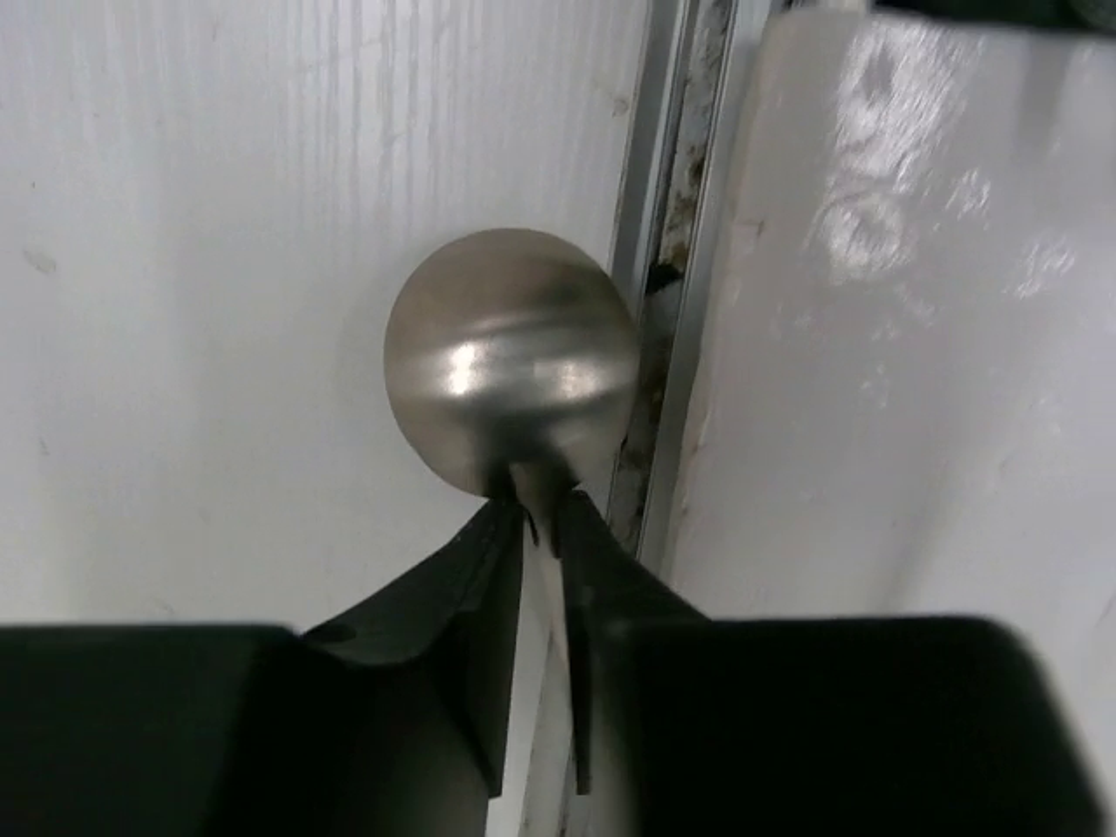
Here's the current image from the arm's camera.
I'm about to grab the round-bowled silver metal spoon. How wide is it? 5.1 cm
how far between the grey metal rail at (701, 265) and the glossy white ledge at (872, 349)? 3.7 cm
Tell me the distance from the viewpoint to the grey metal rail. 13.2 cm
